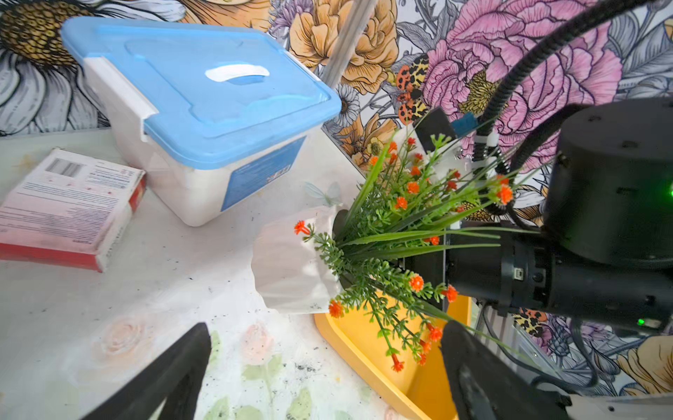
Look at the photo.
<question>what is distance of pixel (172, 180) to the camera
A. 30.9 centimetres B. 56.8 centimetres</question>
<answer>A. 30.9 centimetres</answer>
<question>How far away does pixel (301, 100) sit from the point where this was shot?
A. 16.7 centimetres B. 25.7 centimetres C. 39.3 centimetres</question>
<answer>C. 39.3 centimetres</answer>
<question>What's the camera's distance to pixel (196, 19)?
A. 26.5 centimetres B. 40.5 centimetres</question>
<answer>B. 40.5 centimetres</answer>
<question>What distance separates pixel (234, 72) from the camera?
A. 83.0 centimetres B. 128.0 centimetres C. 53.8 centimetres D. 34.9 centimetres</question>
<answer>D. 34.9 centimetres</answer>
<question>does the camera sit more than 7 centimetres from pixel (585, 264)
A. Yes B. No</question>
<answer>A. Yes</answer>
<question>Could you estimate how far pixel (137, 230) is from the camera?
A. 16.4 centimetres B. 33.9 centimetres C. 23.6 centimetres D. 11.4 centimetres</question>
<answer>B. 33.9 centimetres</answer>
